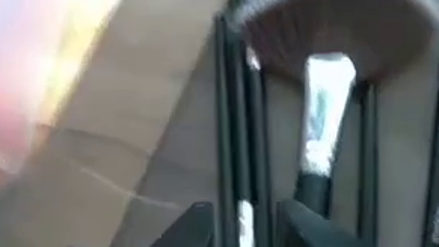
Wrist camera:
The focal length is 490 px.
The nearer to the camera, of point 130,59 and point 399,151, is point 399,151.
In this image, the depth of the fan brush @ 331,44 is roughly 19.8 cm.
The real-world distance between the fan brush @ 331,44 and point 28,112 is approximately 13.6 cm.
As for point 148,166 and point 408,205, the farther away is point 148,166.
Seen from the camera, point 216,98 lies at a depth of 20.5 cm.
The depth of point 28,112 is 22.1 cm.
